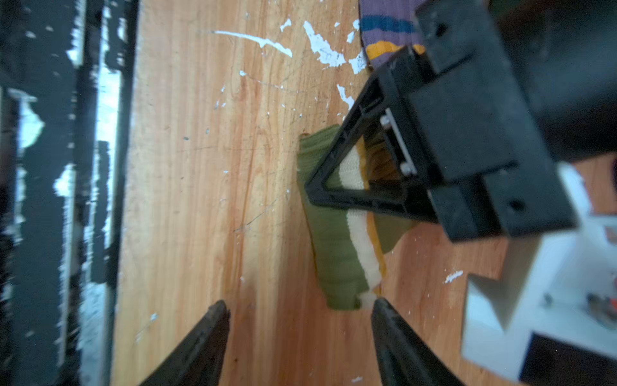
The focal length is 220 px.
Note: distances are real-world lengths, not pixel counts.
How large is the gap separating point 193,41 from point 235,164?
72 millimetres

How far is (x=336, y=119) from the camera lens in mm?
167

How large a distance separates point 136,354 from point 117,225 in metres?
0.074

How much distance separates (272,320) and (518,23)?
0.187 m

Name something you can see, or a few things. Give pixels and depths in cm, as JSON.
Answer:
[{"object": "folded olive green fabric sock", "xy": [333, 240], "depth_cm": 13.7}]

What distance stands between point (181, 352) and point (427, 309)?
0.774 ft

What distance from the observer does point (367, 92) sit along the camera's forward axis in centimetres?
9.2

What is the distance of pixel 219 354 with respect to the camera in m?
0.084

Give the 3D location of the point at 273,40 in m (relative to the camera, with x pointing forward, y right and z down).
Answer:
(0.145, -0.019, -0.092)

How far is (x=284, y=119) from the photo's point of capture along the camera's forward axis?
152 millimetres

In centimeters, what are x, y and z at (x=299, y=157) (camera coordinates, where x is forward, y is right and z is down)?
(15.6, -0.1, -2.0)

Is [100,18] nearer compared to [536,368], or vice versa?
[536,368]

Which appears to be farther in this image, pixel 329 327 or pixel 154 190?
pixel 329 327

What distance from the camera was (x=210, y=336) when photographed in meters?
0.074

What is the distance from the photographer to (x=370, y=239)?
134 millimetres

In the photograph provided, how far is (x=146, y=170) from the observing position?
0.124 meters

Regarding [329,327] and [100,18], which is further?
[329,327]

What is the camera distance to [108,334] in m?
0.126
